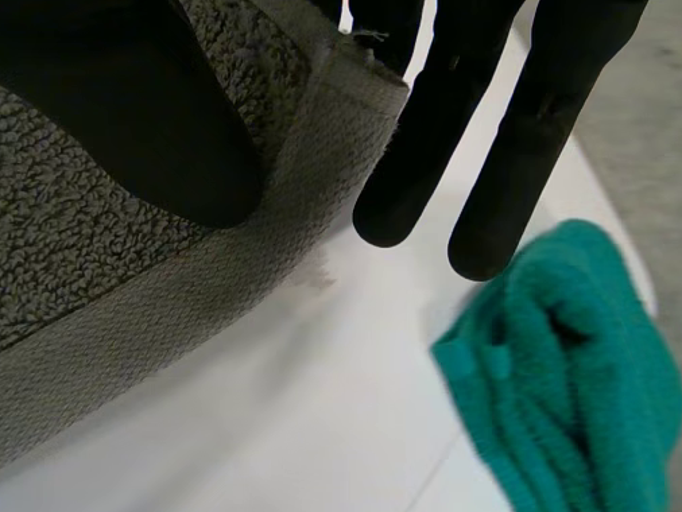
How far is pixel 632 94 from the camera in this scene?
0.565 metres

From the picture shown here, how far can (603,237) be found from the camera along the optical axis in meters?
0.417

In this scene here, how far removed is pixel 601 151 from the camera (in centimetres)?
60.9

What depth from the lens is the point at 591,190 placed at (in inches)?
23.32

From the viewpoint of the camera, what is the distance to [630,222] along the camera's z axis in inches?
24.55

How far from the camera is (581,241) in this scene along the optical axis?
398 millimetres

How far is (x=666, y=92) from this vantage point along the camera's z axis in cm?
54.6

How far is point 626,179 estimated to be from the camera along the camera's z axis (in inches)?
23.88
